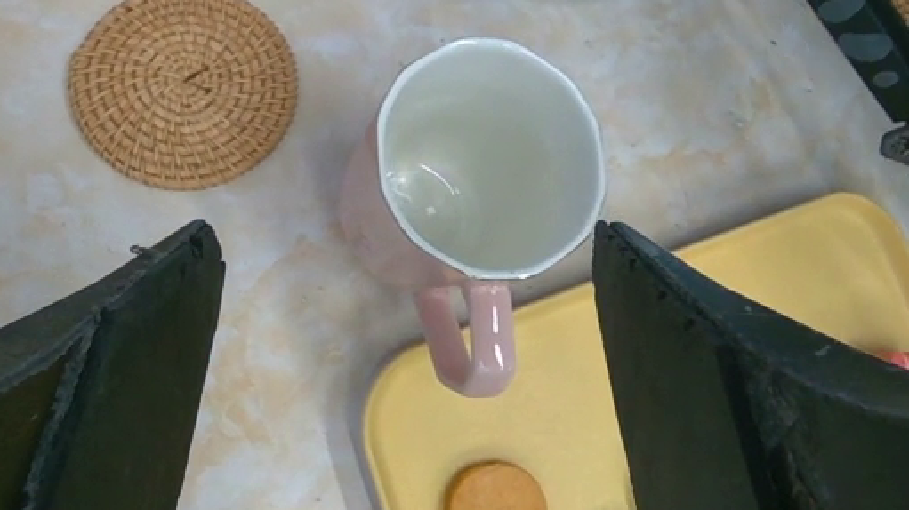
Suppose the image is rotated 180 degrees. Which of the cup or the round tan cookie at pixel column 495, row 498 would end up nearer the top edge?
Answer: the round tan cookie
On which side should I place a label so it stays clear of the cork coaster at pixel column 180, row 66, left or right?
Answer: right
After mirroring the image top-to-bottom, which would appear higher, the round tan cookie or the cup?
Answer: the round tan cookie
